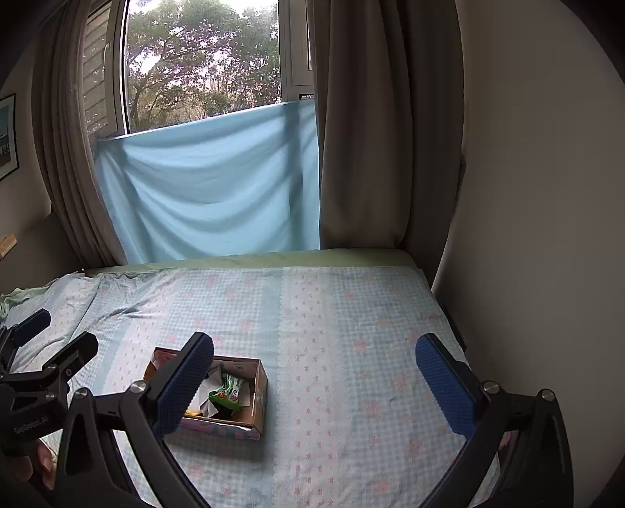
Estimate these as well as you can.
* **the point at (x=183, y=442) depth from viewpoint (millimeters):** 416
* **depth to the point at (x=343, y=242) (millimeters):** 1057
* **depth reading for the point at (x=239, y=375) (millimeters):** 570
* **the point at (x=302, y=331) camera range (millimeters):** 717
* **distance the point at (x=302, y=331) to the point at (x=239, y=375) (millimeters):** 237
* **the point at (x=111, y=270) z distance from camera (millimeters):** 991
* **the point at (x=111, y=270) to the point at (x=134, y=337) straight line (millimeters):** 624
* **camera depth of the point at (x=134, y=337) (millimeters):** 674
